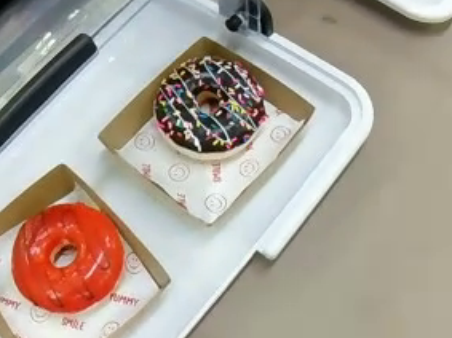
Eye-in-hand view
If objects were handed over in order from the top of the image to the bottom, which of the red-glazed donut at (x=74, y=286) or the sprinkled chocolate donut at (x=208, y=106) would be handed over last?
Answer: the red-glazed donut
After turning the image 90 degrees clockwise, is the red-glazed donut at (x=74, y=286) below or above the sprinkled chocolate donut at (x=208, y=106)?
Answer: above
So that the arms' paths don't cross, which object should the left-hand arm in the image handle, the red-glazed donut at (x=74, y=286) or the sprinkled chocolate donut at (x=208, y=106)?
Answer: the red-glazed donut
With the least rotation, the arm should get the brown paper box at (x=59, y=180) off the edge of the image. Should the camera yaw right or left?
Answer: right
